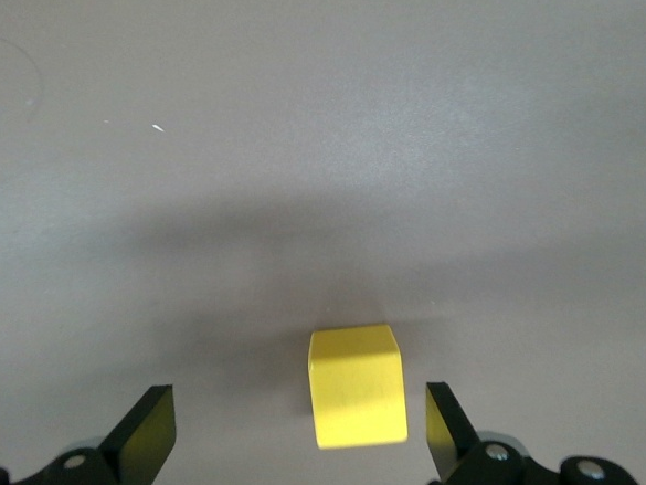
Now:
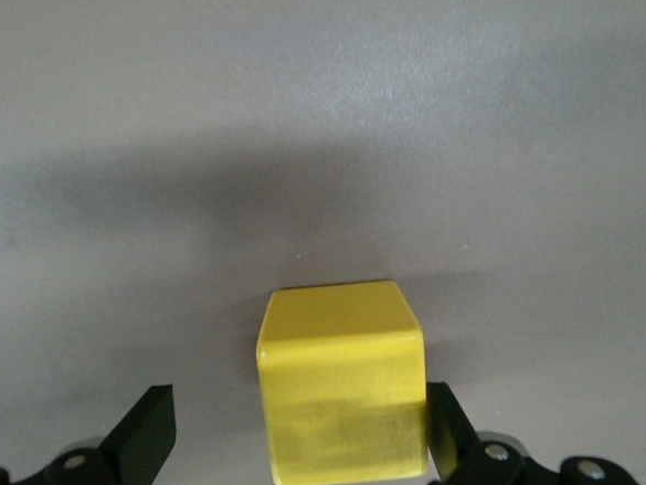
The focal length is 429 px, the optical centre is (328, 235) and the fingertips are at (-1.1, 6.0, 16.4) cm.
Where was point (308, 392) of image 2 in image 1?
[337, 390]
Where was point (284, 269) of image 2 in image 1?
[319, 316]
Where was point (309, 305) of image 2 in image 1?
[336, 339]
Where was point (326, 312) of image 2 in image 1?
[346, 343]
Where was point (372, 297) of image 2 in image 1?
[374, 333]
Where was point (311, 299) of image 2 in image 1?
[337, 336]
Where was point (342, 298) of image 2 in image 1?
[356, 335]
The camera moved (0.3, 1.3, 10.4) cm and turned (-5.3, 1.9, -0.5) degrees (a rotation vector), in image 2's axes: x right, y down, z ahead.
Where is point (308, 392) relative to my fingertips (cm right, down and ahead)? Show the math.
Match in image 1: (337, 390)
Lens distortion: small
Without the rotation = (337, 390) rotated by (5.3, -1.9, 0.5) degrees = (322, 346)
Disparity in y = 346 − 392 = -46 px
Pixels from centre = 346 − 235 = 111 px
Depth = (focal length × move down − pixels from centre × move ahead) ÷ disparity = (429 × 1.3 − 111 × 10.4) ÷ (-46) = (557.7 − 1154.4) ÷ (-46) = -596.7 ÷ (-46) = 13.0 cm
Right of the camera = (x − centre x) × depth ÷ focal length = (308 − 328) × 13.0 ÷ 429 = -0.6 cm
Down from the camera = (y − centre y) × depth ÷ focal length = (392 − 235) × 13.0 ÷ 429 = 4.8 cm
From the fingertips = (right, down, depth) − fingertips = (-0.6, 4.8, 13.0) − (-1.1, 6.0, 16.4) = (0.5, -1.2, -3.4) cm
Is that point where the fingertips would close? maybe
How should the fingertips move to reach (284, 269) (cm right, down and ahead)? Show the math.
Match in image 1: (319, 316)
Lens distortion: small, but there's too little parallax to triangulate reliably
Estimated depth ≈ 16.6 cm
Right of the camera = (x − centre x) × depth ÷ focal length = (284 − 328) × 16.6 ÷ 429 = -1.7 cm
Down from the camera = (y − centre y) × depth ÷ focal length = (269 − 235) × 16.6 ÷ 429 = 1.3 cm
From the fingertips = (right, down, depth) − fingertips = (-1.7, 1.3, 16.6) − (-1.1, 6.0, 16.4) = (-0.6, -4.7, 0.2) cm
Is that point where the fingertips would close? no
